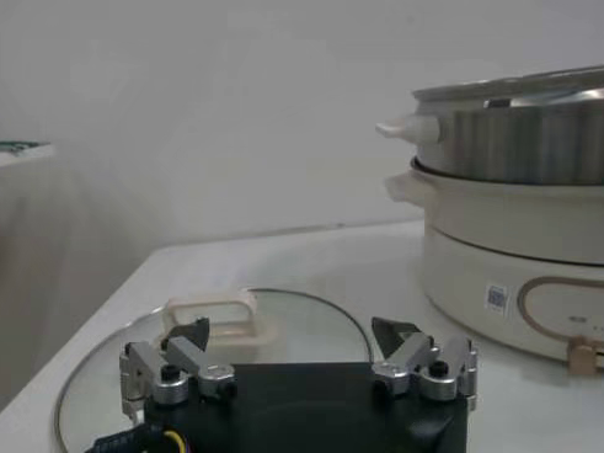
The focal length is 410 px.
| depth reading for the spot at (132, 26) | 64.4 cm |
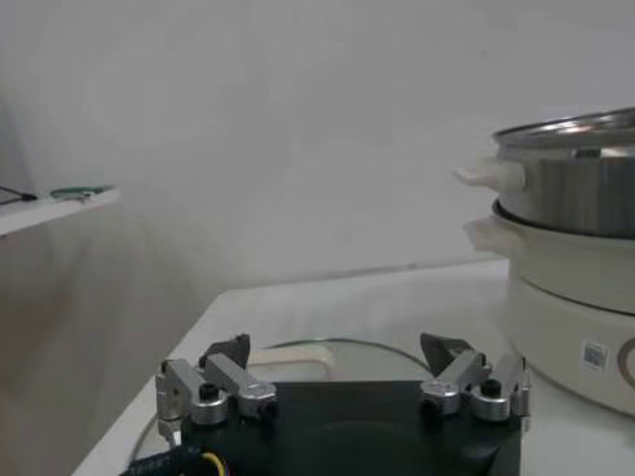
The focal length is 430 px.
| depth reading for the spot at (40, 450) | 92.4 cm |
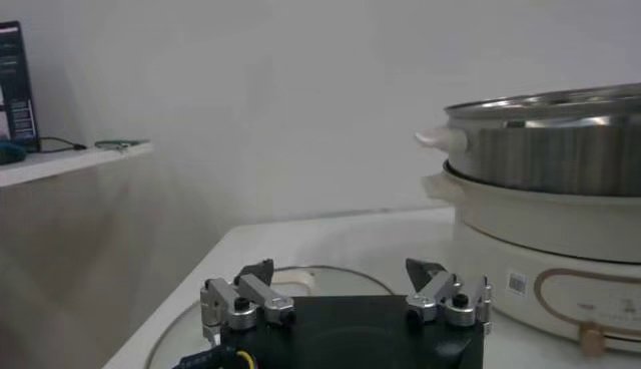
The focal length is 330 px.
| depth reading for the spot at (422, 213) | 69.1 cm |
